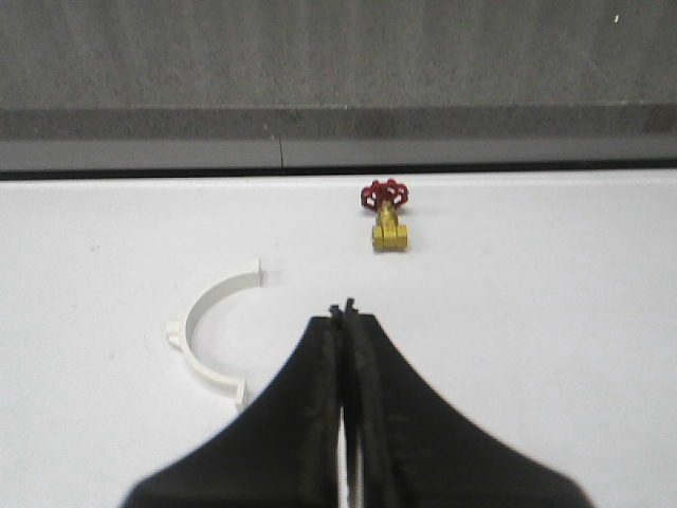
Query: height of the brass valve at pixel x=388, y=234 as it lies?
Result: 1.5 in.
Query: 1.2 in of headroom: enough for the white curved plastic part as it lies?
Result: Yes.
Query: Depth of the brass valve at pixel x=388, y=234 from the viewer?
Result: 20.2 in.
